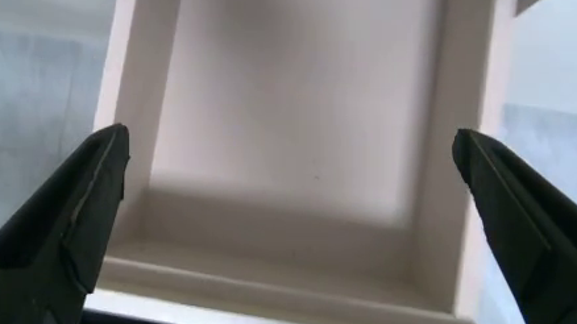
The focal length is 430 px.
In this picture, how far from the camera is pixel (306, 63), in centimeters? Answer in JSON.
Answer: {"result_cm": 51.5}
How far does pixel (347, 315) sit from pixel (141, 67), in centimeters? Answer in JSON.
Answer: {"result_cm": 30.2}
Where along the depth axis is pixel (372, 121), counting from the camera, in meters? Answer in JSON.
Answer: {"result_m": 0.517}
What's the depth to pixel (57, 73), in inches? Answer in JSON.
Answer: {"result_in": 33.9}
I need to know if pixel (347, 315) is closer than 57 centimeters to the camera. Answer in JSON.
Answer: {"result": true}
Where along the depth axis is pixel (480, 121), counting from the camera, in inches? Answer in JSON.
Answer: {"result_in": 15.5}
